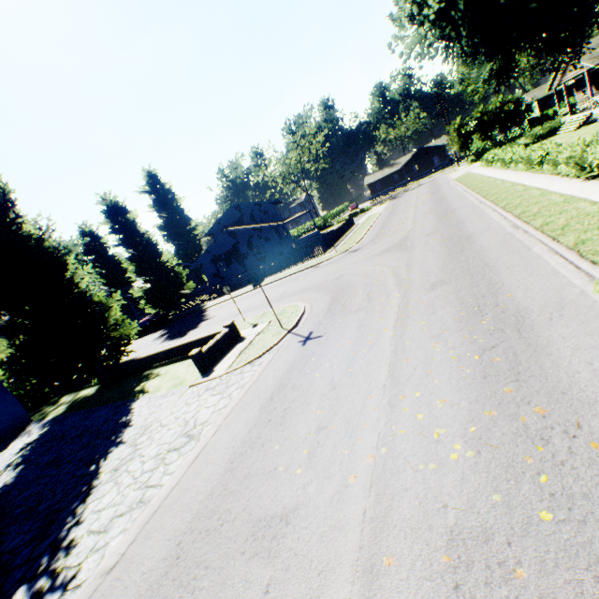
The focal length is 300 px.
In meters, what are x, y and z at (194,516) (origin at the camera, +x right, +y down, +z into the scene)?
(-1.88, 3.86, 5.34)

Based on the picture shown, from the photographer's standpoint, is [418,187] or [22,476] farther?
[418,187]

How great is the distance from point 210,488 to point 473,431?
15.8 feet

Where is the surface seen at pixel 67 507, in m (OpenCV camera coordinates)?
(-5.83, 5.24, 7.54)

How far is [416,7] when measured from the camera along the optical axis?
647 inches

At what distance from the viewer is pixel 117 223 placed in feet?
112

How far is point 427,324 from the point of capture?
783 centimetres

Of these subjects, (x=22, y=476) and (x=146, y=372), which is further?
(x=146, y=372)

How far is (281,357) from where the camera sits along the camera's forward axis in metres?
10.1

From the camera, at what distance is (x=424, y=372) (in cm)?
610

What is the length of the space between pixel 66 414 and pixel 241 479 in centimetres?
1621

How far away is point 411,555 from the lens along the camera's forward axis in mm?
3348

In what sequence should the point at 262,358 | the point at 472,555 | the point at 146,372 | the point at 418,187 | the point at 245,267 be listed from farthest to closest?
the point at 418,187 → the point at 245,267 → the point at 146,372 → the point at 262,358 → the point at 472,555

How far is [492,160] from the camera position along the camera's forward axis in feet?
94.2

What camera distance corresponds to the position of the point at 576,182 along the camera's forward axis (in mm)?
12930

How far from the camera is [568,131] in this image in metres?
29.3

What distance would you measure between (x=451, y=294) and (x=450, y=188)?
1071 inches

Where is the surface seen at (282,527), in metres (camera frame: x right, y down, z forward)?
(-0.25, 3.32, 4.37)

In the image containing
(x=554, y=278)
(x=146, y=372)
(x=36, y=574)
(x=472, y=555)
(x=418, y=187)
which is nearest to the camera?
(x=472, y=555)

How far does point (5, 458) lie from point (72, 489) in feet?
31.8

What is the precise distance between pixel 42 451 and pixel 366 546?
48.9 feet

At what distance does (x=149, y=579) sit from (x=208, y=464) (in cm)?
209

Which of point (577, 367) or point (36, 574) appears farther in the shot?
point (36, 574)
